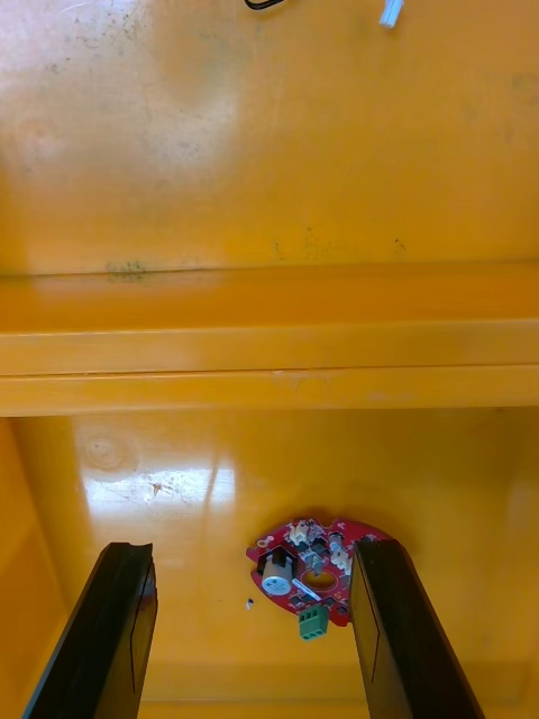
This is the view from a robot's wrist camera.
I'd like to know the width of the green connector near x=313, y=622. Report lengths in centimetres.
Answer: 1.7 cm.
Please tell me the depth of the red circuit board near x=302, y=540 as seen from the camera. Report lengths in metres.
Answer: 0.237 m.
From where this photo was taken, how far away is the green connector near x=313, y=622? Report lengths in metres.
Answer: 0.256 m.
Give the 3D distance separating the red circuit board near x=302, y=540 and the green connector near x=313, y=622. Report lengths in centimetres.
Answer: 6.1 cm.
